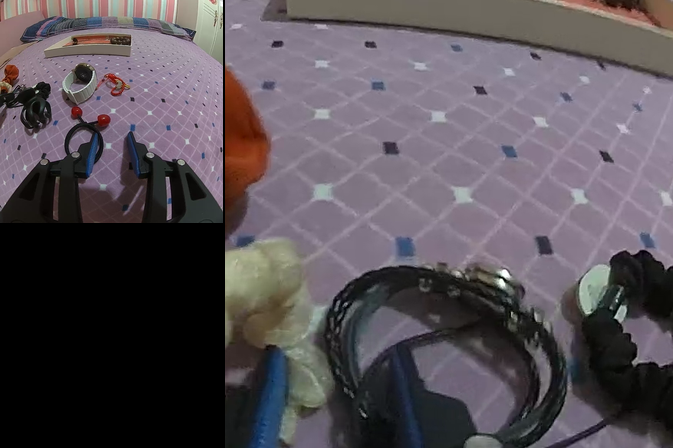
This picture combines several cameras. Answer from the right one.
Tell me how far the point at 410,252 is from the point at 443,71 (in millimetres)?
131

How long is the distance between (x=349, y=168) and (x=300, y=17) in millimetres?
151

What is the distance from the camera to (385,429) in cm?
11.2

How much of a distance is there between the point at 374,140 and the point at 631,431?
15.0 cm

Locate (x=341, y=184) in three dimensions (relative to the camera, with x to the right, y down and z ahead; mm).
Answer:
(-40, -15, 175)

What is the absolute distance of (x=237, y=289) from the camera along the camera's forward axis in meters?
0.096

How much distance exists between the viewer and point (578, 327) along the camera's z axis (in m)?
0.156

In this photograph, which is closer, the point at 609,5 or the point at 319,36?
the point at 319,36

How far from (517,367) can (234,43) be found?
0.748 feet

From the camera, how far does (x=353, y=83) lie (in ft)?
0.741

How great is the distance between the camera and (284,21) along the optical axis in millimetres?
267

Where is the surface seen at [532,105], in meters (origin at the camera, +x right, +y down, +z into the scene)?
(0.046, -0.062, 0.245)

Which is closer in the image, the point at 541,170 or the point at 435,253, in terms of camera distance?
the point at 435,253

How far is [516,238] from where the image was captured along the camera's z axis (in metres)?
0.177

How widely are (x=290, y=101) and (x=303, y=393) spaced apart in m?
0.142

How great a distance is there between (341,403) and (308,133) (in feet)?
0.387

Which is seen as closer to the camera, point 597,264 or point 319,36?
point 597,264

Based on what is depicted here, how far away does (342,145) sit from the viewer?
190 mm

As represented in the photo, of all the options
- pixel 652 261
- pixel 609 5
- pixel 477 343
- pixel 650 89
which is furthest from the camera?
pixel 609 5

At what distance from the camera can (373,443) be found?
111 mm

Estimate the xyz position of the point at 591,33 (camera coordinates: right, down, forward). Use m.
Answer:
(0.103, -0.128, 0.297)

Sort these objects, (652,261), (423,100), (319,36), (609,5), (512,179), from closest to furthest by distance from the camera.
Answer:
(652,261) → (512,179) → (423,100) → (319,36) → (609,5)

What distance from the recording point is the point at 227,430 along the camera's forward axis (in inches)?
3.03
